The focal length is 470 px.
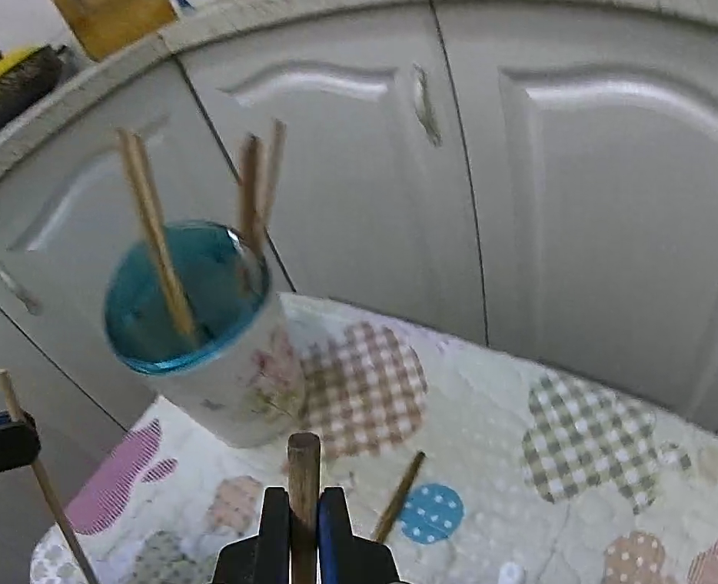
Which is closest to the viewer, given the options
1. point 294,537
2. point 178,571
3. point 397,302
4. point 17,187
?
point 294,537

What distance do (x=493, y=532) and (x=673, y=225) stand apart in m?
0.416

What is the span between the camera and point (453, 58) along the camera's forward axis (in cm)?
48.8

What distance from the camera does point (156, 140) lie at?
703 millimetres

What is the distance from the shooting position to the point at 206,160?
799mm

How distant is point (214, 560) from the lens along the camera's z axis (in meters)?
0.280

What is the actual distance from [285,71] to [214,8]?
9.92 inches

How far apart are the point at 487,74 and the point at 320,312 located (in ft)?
1.067

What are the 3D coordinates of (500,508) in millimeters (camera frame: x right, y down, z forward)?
(94, 131, 268)

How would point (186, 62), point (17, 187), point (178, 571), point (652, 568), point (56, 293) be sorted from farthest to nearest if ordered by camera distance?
point (186, 62)
point (56, 293)
point (17, 187)
point (178, 571)
point (652, 568)

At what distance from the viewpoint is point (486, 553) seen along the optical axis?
0.248 meters

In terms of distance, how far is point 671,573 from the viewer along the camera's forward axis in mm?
203

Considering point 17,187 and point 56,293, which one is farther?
point 56,293

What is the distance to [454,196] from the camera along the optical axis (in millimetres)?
636

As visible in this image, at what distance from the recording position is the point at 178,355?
340 millimetres

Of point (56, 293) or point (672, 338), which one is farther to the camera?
point (56, 293)

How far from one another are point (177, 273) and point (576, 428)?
0.313 metres

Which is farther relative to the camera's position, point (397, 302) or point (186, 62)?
point (397, 302)

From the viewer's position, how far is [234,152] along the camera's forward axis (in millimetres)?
815

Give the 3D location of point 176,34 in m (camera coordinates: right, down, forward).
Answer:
(-0.258, -0.412, 0.617)

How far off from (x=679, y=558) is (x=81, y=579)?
44.3cm

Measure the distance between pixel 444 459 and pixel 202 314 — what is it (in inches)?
8.17

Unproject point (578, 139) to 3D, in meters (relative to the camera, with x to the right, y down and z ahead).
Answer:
(0.245, -0.177, 0.471)
